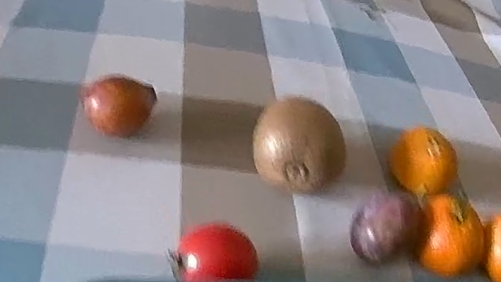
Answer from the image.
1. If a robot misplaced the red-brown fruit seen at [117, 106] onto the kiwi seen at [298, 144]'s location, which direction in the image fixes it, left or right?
left
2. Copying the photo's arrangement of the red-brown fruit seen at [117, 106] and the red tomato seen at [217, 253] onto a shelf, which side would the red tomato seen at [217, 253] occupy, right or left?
right
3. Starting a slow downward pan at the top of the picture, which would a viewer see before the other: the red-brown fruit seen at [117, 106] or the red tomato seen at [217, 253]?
the red-brown fruit
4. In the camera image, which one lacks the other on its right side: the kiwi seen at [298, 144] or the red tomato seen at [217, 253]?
the kiwi
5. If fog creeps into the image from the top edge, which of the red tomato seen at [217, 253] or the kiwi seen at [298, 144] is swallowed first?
the kiwi
